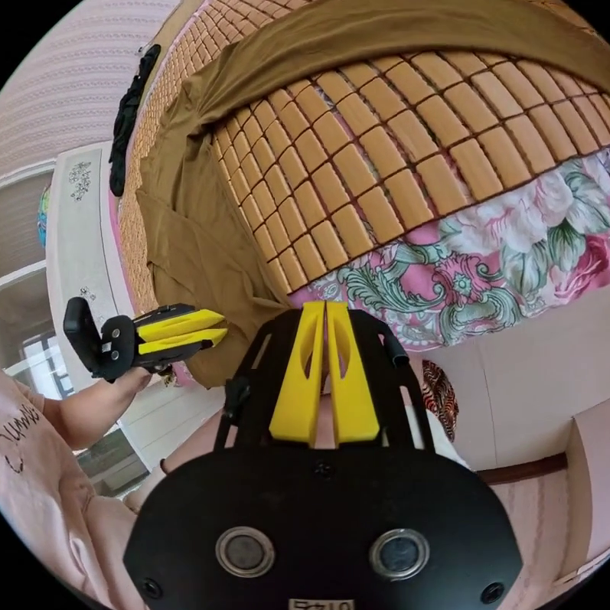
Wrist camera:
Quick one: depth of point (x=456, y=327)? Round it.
Around 17 cm
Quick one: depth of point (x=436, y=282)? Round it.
Around 16 cm
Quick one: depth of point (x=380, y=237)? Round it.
Around 17 cm
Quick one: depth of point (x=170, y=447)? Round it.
Around 122 cm
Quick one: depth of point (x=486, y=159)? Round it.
Around 10 cm
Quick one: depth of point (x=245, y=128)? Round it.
Around 23 cm
